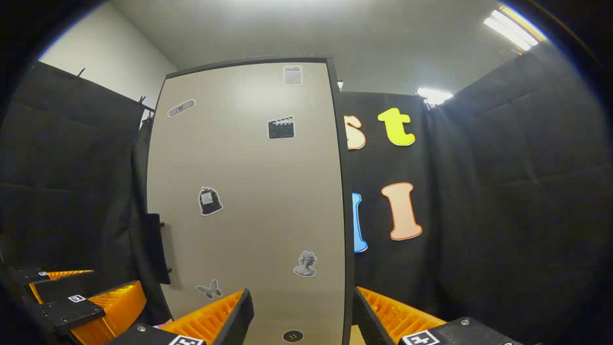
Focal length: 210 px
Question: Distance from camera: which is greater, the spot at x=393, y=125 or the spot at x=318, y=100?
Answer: spot at x=393, y=125

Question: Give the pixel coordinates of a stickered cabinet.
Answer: x=253, y=219

